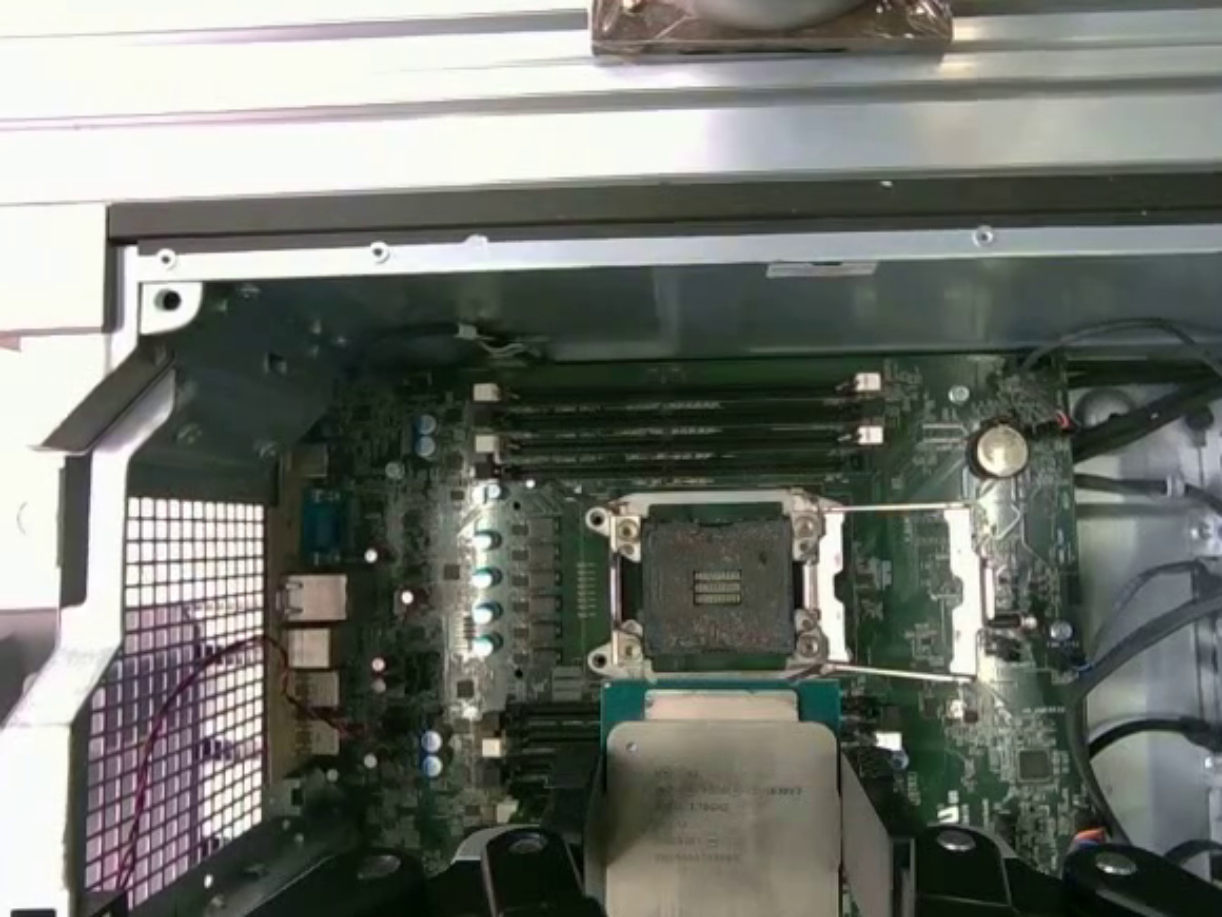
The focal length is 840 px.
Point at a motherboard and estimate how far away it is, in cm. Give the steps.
Pixel: (544, 534)
Edges: (342, 613), (1076, 611)
Size in pixels = √((1076 − 342)² + (613 − 611)²) = 734 px
True size ≈ 28.2 cm
Distance = focal length × true size ÷ size in pixels = 840 × 28.2 ÷ 734 = 32.3 cm
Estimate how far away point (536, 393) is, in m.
0.335
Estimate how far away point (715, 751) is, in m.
0.158
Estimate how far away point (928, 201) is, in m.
0.189
